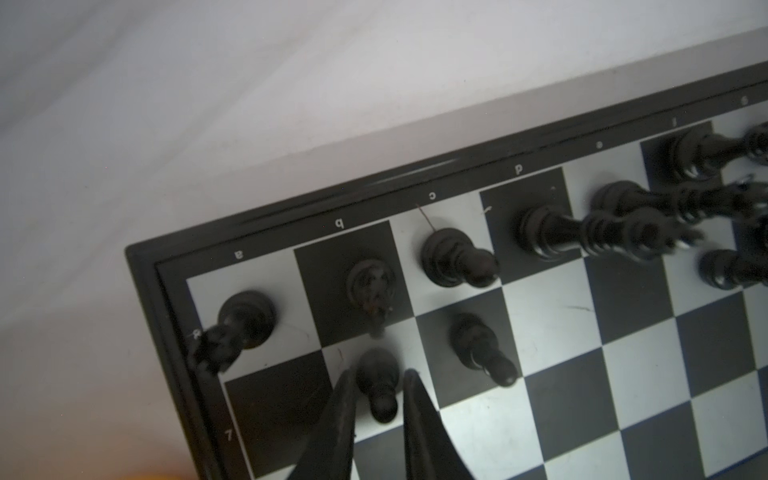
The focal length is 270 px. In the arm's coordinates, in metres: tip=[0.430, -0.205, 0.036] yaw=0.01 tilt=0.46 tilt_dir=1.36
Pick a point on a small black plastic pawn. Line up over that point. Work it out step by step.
Small black plastic pawn: at (377, 386)
Where the gripper would land: (378, 389)
Offset right in the image ≈ -0.002 m
Offset up in the image ≈ 0.006 m
Image right, in the arm's axes = (cos(yaw), sin(yaw)) = (cos(0.01), sin(0.01)) = (1.000, 0.010)
Image up, in the arm's axes = (-sin(yaw), cos(yaw)) = (-0.010, 1.000)
Move = offset right * image right + offset up * image up = -0.002 * (1.000, 0.010) + 0.006 * (-0.010, 1.000) = (-0.002, 0.006) m
New position = tip + move = (0.430, -0.205) + (-0.002, 0.006) = (0.428, -0.199) m
Length of the move = sqrt((-0.002)^2 + 0.006^2) = 0.006 m
Lined up already (within 0.02 m)? 0.006 < 0.02, so yes
